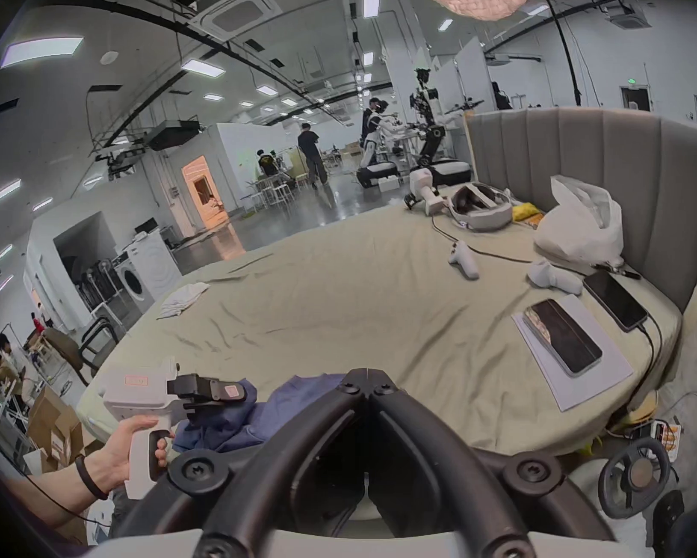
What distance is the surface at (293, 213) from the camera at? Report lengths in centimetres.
434.2cm
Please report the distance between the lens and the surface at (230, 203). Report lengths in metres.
6.835m
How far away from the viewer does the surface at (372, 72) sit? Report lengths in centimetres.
568.5cm
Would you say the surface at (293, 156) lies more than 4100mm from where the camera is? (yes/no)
yes
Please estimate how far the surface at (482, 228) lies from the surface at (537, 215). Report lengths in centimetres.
20.5cm
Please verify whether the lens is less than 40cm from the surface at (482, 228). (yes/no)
no
